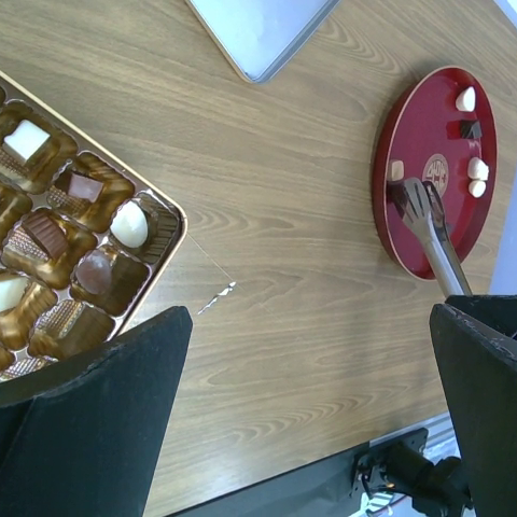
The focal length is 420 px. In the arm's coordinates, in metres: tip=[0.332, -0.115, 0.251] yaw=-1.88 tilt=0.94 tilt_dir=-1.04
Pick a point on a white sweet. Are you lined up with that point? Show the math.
White sweet: pixel (128, 226)
Going straight down, the gripper lands at: (112, 235)
Error right in the picture ≈ 0.013 m
Error up in the picture ≈ 0.005 m
Picture right, in the arm's axes = (cos(yaw), sin(yaw)) = (cos(-1.88), sin(-1.88)) = (-0.304, -0.953)
Picture up, in the arm's axes = (-sin(yaw), cos(yaw)) = (0.953, -0.304)
Move = error right * picture right + error up * picture up = 0.013 * (-0.304, -0.953) + 0.005 * (0.953, -0.304) = (0.001, -0.014) m
Goal = tip + move = (0.332, -0.115) + (0.001, -0.014) = (0.333, -0.129) m
Distance to move = sqrt(0.001^2 + (-0.014)^2) = 0.014 m
Lined up (within 0.02 m)? 0.014 < 0.02, so yes
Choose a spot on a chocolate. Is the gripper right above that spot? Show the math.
Chocolate: pixel (42, 228)
Going straight down, the gripper lands at: (112, 235)
Error right in the picture ≈ -0.042 m
Error up in the picture ≈ 0.010 m
Picture right, in the arm's axes = (cos(yaw), sin(yaw)) = (cos(-1.88), sin(-1.88)) = (-0.304, -0.953)
Picture up, in the arm's axes = (-sin(yaw), cos(yaw)) = (0.953, -0.304)
Move = error right * picture right + error up * picture up = -0.042 * (-0.304, -0.953) + 0.010 * (0.953, -0.304) = (0.022, 0.037) m
Goal = tip + move = (0.332, -0.115) + (0.022, 0.037) = (0.354, -0.078) m
Distance to move = sqrt(0.022^2 + 0.037^2) = 0.043 m
Lined up (within 0.02 m)? 0.043 >= 0.02, so no
